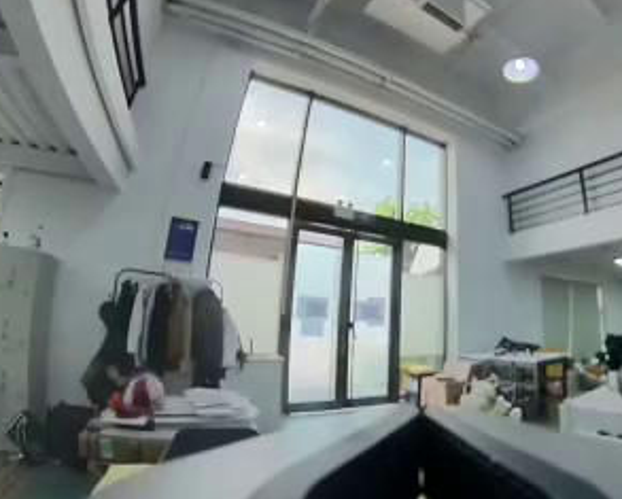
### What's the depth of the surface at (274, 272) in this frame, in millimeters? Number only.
4104

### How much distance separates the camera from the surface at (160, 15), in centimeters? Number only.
350.2

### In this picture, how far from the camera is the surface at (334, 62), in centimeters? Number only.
412.7

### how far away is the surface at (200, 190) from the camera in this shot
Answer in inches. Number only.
143.8

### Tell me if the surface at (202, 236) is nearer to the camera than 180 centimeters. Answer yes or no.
No

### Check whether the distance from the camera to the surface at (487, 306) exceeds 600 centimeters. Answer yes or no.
No

